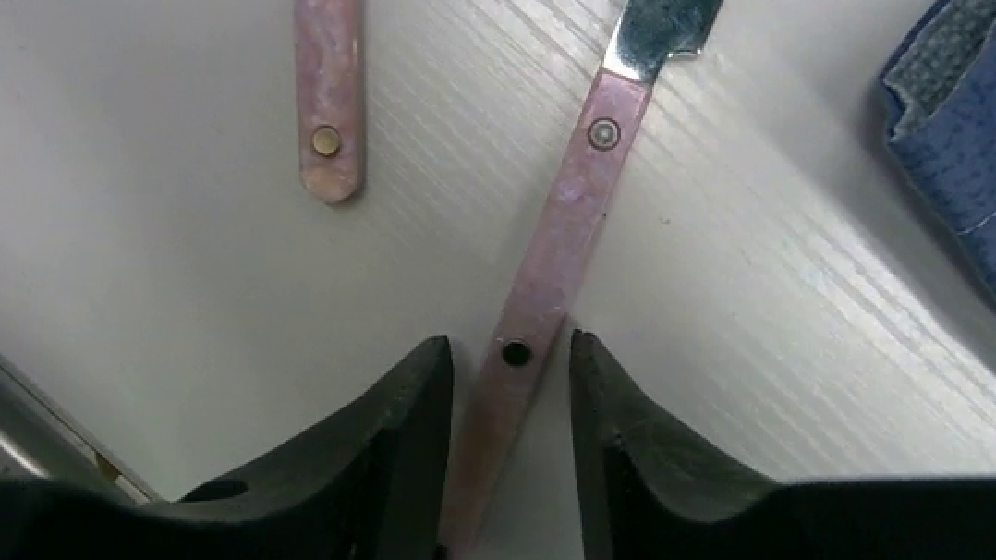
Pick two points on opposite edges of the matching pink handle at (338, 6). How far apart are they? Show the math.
Real size ≈ 1.4 cm
Opposite edges: (295, 7), (363, 6)
Size in the image = √((363 - 295)² + (7 - 6)²) = 68 px
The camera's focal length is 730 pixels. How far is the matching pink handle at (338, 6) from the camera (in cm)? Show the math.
Depth = focal length × real size / size in the image = 730 × 1.4 / 68 = 15.0 cm
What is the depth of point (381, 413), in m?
0.102
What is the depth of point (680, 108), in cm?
14.6
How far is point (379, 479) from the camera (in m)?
0.083
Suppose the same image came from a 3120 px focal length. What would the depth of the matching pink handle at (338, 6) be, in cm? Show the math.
Depth = focal length × real size / size in the image = 3120 × 1.4 / 68 = 64.2 cm
